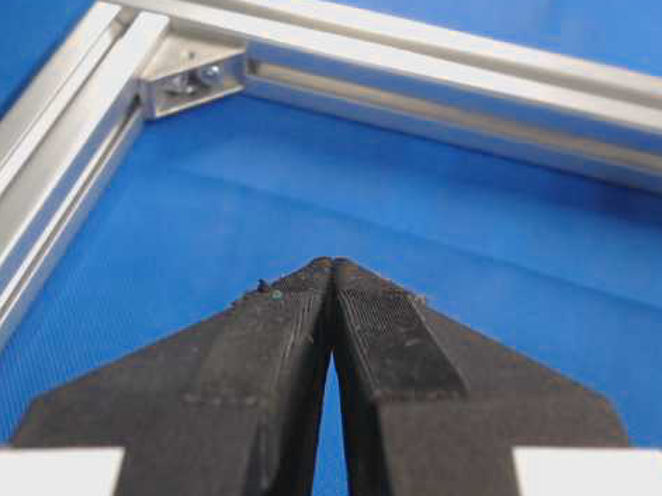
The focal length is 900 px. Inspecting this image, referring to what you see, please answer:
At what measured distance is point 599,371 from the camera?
10.47 inches

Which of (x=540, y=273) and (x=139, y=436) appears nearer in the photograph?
(x=139, y=436)

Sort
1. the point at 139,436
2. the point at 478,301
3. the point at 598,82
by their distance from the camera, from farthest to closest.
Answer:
the point at 598,82 → the point at 478,301 → the point at 139,436

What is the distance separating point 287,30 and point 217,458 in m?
0.26

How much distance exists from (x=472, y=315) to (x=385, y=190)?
0.06m

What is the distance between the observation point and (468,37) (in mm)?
317

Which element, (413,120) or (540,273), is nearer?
(540,273)

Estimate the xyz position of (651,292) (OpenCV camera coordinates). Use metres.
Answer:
(0.102, 0.014, 0.287)

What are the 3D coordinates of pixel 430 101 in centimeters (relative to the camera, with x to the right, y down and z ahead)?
(3.5, -5.2, 31.7)

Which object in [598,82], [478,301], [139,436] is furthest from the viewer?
[598,82]

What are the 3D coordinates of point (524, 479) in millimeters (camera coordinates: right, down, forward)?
(15, 18, 69)

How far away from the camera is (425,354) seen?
0.313 ft

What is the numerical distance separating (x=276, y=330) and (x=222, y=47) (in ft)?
0.74

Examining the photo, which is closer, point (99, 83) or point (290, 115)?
point (99, 83)

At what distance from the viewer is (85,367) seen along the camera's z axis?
0.830 ft

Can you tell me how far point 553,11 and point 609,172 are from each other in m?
0.10

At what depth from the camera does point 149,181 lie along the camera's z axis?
30.0cm

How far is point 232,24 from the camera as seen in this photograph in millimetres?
312

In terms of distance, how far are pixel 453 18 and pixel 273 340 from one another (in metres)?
0.30

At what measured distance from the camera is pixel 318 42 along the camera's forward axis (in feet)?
1.02

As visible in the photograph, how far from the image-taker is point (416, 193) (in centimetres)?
30.6

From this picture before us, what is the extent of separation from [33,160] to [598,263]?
0.595ft

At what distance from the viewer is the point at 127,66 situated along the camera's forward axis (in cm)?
29.6
